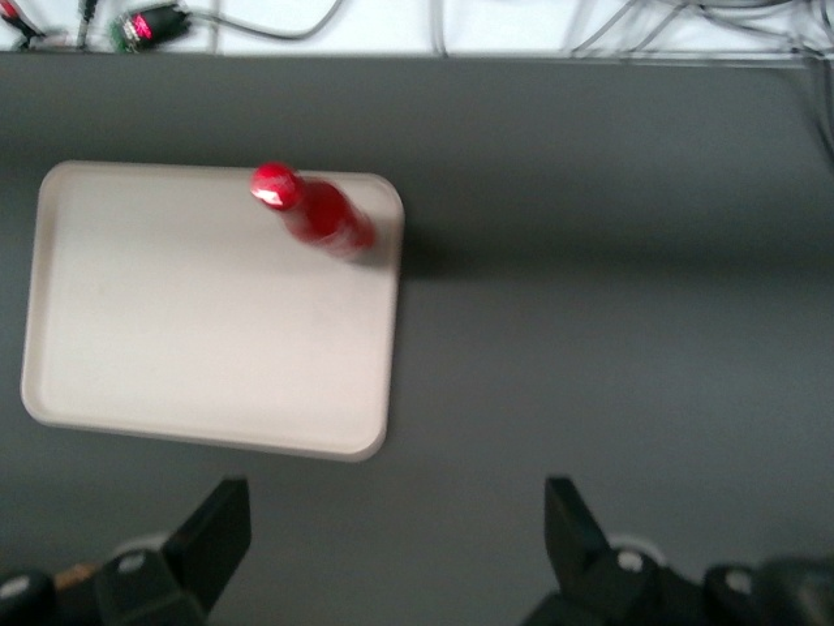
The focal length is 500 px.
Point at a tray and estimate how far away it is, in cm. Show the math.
Pixel: (194, 325)
Endpoints: (30, 290), (395, 320)
Span in pixels = √((395 − 30)² + (320 − 290)²) = 366 px
True span ≈ 38.8 cm
Distance = focal length × true span ÷ span in pixels = 500 × 38.8 ÷ 366 = 53.0 cm
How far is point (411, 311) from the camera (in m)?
0.488
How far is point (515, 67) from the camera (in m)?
0.488
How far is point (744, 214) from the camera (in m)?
0.466
